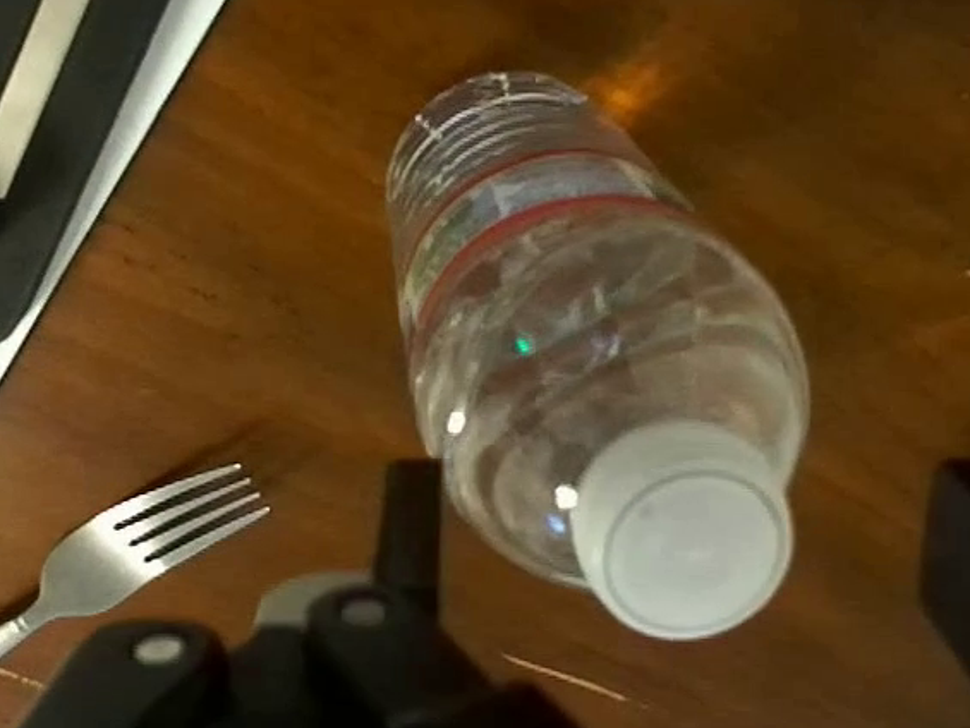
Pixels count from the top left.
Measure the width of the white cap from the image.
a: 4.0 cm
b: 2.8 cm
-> b
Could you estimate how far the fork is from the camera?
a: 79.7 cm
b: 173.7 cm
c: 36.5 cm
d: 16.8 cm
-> c
